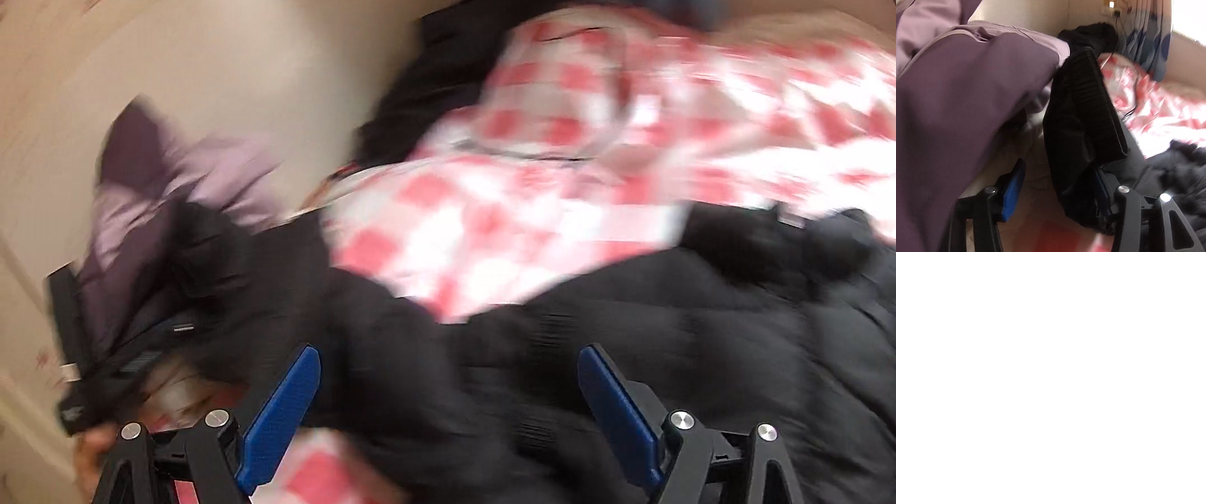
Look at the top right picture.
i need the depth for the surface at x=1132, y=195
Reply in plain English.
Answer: 6.2 centimetres, roughly.
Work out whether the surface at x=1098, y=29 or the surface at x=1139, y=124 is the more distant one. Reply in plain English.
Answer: Farther: the surface at x=1098, y=29
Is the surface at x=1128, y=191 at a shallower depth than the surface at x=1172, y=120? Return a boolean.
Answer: true
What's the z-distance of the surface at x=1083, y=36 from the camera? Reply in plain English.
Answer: Roughly 55.4 centimetres from the viewpoint.
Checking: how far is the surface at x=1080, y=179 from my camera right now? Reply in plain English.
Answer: It's about 9.6 centimetres away.
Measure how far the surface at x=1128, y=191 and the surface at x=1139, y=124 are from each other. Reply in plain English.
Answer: Around 47.6 centimetres, point to point.
